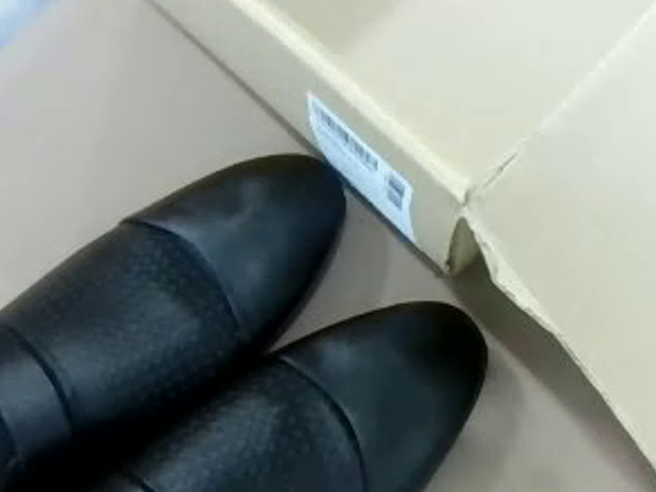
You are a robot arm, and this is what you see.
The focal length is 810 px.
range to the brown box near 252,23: 26.1 cm.
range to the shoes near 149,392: 29.4 cm.
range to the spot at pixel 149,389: 29.4 cm.
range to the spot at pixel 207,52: 38.3 cm.
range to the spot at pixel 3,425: 26.1 cm.
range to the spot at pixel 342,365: 30.9 cm.
